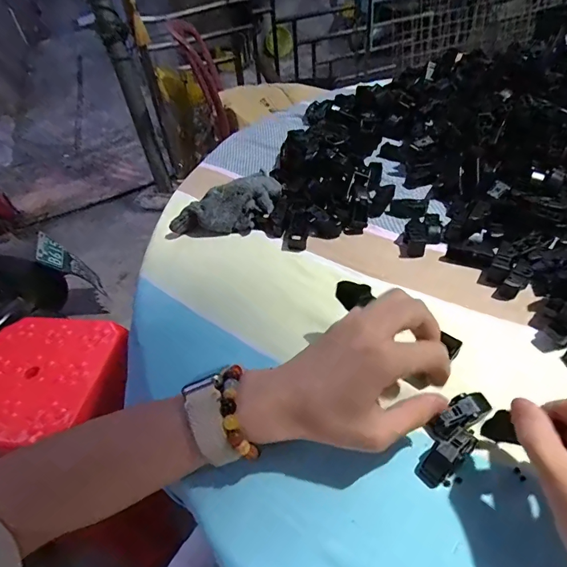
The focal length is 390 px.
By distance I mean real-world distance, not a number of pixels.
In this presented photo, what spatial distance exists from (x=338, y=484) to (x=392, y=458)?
0.141ft

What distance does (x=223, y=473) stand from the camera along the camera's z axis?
282 mm

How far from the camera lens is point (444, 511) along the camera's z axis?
0.253 m

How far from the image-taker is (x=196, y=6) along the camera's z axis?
94.03 inches

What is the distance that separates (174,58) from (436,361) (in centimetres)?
248.1

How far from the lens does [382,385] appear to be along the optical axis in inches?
9.49

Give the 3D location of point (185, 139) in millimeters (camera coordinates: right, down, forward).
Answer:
(-631, -924, 2505)

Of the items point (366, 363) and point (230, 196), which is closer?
point (366, 363)

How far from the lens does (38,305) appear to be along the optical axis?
1.559m

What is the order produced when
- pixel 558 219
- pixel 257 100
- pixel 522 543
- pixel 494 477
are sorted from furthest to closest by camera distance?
pixel 257 100
pixel 558 219
pixel 494 477
pixel 522 543

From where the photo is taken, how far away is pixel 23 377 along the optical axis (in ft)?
2.447

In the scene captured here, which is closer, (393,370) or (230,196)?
(393,370)

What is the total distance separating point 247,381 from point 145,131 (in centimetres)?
229.5

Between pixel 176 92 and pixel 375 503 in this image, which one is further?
pixel 176 92

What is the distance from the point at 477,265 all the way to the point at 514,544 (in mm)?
255

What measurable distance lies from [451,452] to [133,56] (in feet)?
7.866

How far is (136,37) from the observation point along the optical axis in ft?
6.543

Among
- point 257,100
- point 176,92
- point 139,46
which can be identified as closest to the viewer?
point 257,100

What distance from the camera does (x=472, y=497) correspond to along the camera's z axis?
0.850 ft

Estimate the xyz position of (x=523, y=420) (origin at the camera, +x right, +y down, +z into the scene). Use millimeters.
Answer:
(142, 81, 231)

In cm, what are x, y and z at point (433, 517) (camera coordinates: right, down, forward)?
(9.7, 15.1, 25.2)

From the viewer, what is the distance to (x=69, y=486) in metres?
0.276

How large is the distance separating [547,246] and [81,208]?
9.043 feet
